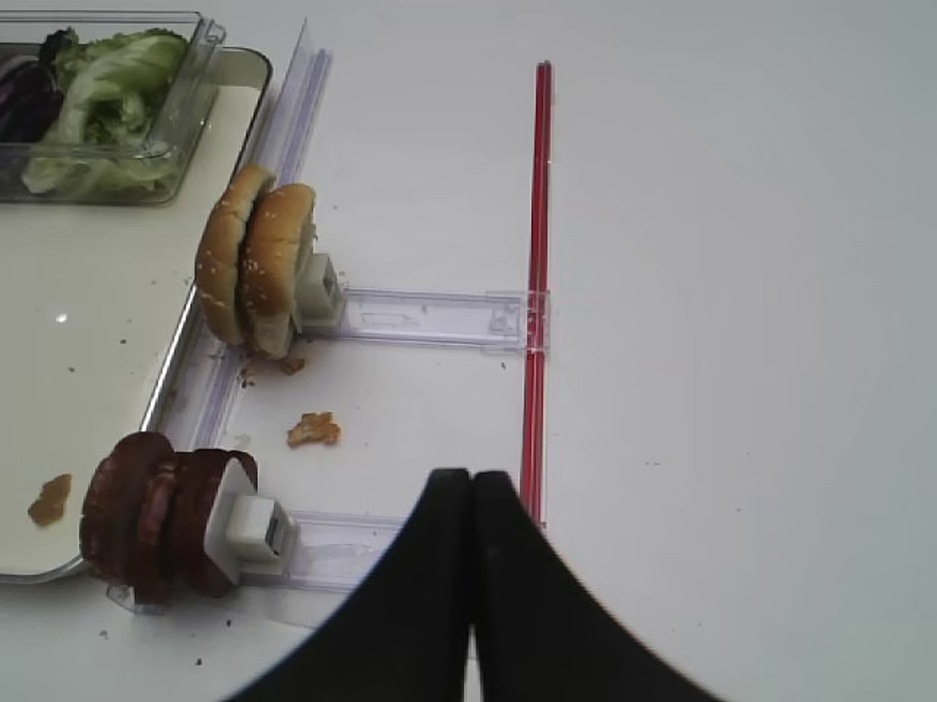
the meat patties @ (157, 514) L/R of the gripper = left
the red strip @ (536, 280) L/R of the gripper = right
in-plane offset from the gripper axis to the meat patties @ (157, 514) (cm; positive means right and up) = -11.5, -9.3
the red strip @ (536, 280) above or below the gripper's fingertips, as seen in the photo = above
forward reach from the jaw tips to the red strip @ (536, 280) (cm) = 28.1
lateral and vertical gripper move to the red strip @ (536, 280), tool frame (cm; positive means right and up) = 3.8, -5.5
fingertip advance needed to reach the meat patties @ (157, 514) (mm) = 117
